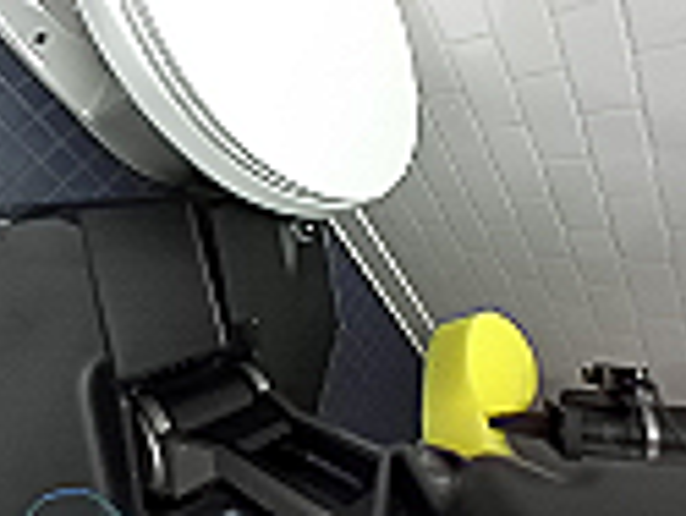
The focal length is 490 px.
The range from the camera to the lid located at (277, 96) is 23 inches.
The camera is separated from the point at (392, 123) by 29 inches.
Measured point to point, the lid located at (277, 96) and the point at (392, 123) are 8 inches apart.
